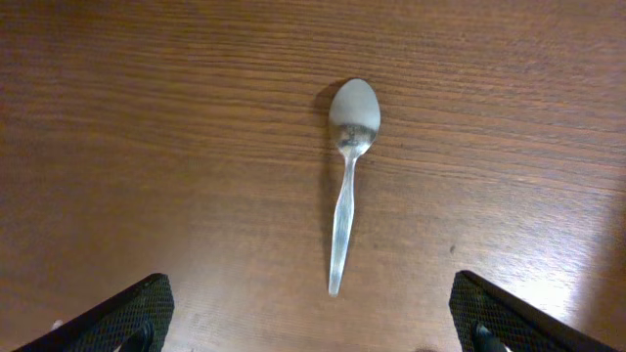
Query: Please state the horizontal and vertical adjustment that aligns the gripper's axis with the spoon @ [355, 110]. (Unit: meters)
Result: Shift 0.023 meters right and 0.028 meters up.
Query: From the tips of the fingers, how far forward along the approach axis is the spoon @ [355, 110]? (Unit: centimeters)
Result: About 10.0 centimeters, forward only.
